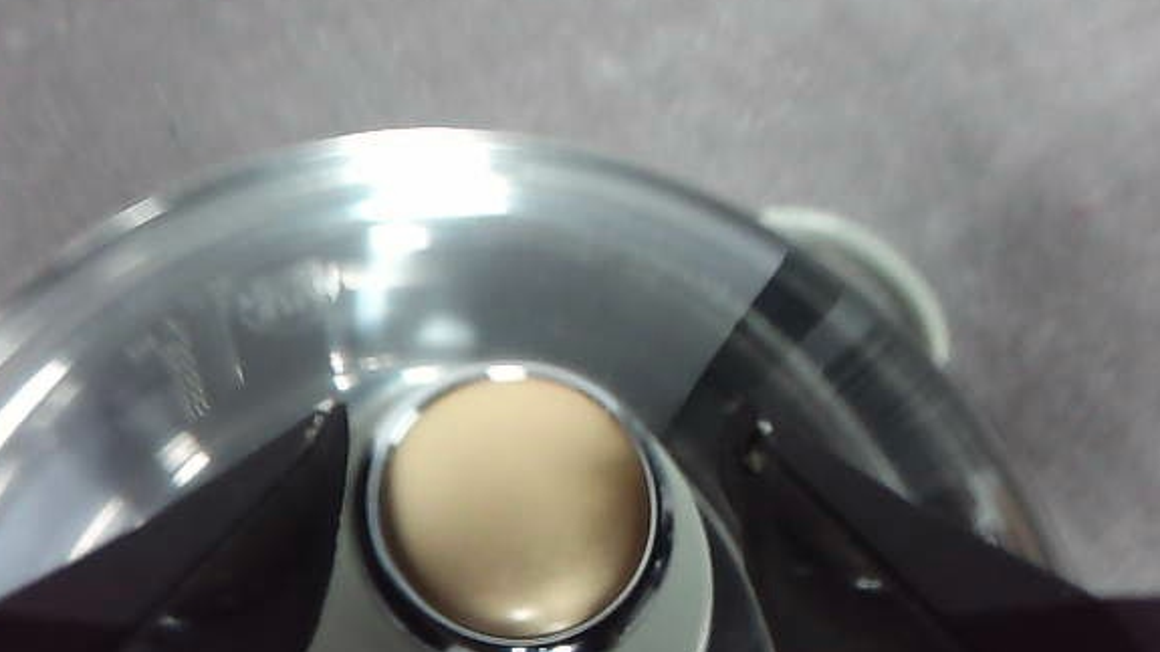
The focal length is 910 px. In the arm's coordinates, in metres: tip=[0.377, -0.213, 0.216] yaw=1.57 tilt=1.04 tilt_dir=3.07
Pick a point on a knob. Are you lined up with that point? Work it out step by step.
Knob: at (517, 507)
Spot straight below the gripper: (535, 438)
Gap right in the picture: about -0.003 m
Gap up in the picture: about -0.010 m
Picture right, in the arm's axes = (cos(yaw), sin(yaw)) = (cos(1.57), sin(1.57)) = (0.001, 1.000)
Picture up, in the arm's axes = (-sin(yaw), cos(yaw)) = (-1.000, 0.001)
Move = gap right * picture right + gap up * picture up = -0.003 * (0.001, 1.000) + (-0.010) * (-1.000, 0.001) = (0.010, -0.003) m
Goal = tip + move = (0.377, -0.213) + (0.010, -0.003) = (0.387, -0.216) m
Distance to move = sqrt(0.010^2 + (-0.003)^2) = 0.010 m
Lined up (within 0.02 m)? 0.010 < 0.02, so yes
